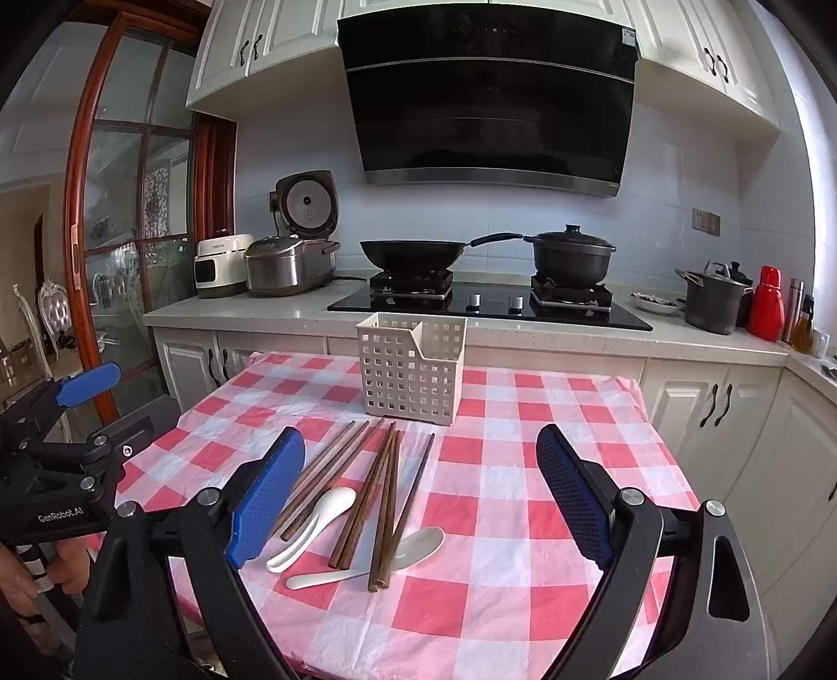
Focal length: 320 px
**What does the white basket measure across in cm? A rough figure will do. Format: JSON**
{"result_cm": 15}

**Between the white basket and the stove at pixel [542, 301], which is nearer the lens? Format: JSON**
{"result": "white basket"}

